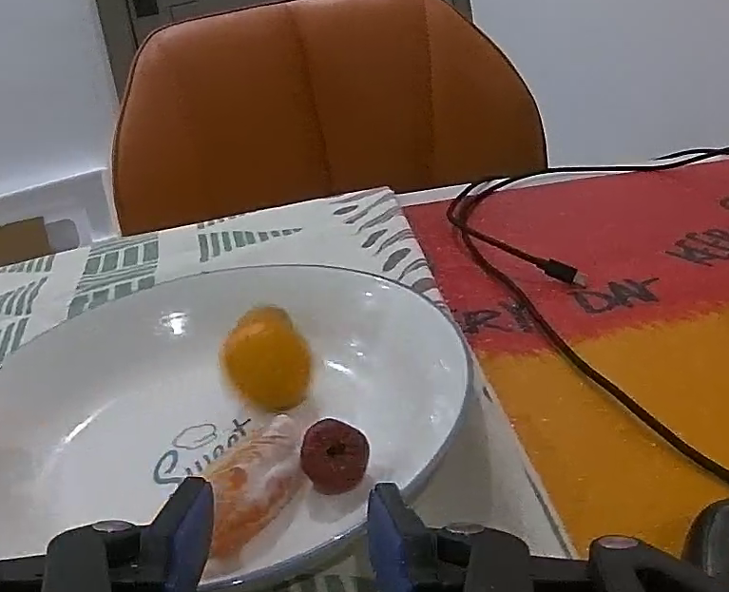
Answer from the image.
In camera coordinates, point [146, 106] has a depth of 71.4 centimeters.
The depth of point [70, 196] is 166.6 centimeters.
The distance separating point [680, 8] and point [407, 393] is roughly 86.8 centimeters.
